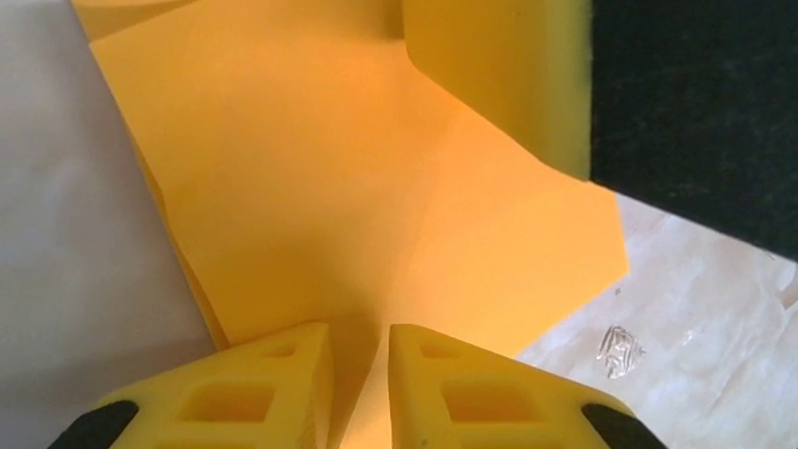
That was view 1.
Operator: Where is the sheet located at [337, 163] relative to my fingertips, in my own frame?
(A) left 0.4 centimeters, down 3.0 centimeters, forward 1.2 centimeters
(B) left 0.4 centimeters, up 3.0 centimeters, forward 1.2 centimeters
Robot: (B)
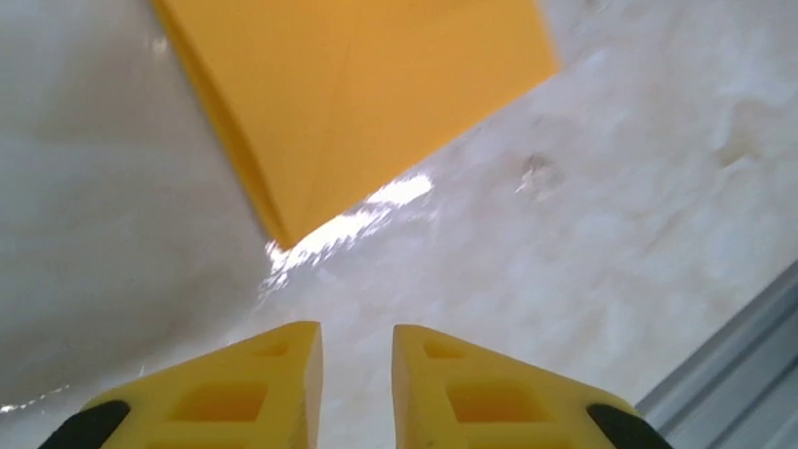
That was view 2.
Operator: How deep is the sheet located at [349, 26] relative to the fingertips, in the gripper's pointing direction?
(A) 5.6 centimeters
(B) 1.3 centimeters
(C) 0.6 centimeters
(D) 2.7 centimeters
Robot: (A)
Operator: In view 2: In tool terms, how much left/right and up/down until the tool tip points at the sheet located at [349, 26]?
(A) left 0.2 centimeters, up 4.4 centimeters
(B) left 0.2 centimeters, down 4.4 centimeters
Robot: (A)
